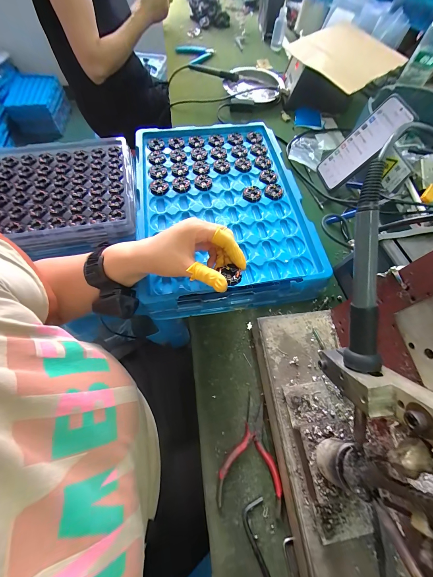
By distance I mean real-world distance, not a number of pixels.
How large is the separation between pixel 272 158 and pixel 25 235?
503 millimetres

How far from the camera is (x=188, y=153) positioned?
458mm

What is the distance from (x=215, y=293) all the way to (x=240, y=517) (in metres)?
0.256

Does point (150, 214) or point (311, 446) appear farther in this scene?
point (150, 214)

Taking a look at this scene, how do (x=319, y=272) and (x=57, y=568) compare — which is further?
(x=319, y=272)

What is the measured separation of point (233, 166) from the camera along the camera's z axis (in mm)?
446

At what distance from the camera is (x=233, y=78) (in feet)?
2.082

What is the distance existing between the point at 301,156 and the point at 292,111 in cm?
18.6

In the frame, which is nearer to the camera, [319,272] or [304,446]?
[304,446]

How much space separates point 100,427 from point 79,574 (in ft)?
0.307

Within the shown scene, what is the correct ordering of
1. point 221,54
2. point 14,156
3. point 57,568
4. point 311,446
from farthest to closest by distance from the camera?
point 221,54 → point 14,156 → point 311,446 → point 57,568

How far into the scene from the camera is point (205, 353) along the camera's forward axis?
0.336 metres

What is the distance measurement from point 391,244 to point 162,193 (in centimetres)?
34.7

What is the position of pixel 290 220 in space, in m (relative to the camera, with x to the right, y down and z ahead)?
(0.124, -0.113, 0.392)

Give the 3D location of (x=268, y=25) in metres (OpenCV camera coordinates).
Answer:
(0.165, -0.839, 0.748)

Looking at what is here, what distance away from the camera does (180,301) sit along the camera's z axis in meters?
0.329

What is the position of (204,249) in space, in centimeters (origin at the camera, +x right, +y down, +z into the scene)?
(-1.6, -5.4, 32.6)

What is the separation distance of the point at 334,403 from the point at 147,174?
45.3 centimetres

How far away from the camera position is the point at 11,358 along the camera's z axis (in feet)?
0.623

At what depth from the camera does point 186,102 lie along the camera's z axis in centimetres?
60.6

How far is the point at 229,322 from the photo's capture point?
1.177 feet

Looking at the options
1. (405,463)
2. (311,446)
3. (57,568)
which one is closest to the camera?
(405,463)

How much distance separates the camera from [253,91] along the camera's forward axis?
2.068 ft
